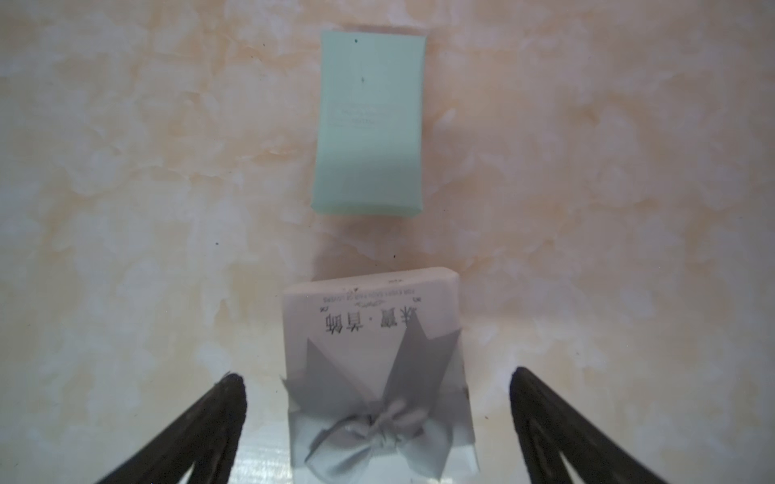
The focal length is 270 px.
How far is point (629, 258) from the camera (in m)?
0.15
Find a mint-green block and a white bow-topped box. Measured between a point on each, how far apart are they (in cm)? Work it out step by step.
Mint-green block: pixel (368, 126), depth ≈ 12.3 cm
White bow-topped box: pixel (368, 310), depth ≈ 10.8 cm
Difference in the image plane ≈ 7.4 cm
Depth difference = 12.3 - 10.8 = 1.5 cm
Distance = sqrt(difference in the image plane^2 + depth difference^2) = sqrt(7.4^2 + 1.5^2) = 7.6 cm
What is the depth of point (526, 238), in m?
0.15
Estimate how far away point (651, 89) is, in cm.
15.9
